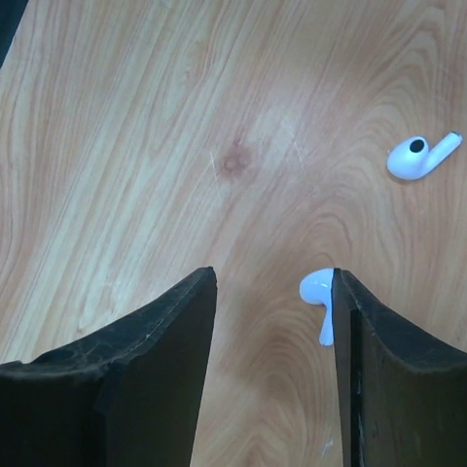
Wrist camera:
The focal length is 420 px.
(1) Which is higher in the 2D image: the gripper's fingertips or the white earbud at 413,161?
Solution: the white earbud at 413,161
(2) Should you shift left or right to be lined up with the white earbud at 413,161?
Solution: right
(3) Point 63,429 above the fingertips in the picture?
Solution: no
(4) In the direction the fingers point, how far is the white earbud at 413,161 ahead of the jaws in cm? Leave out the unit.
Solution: 5
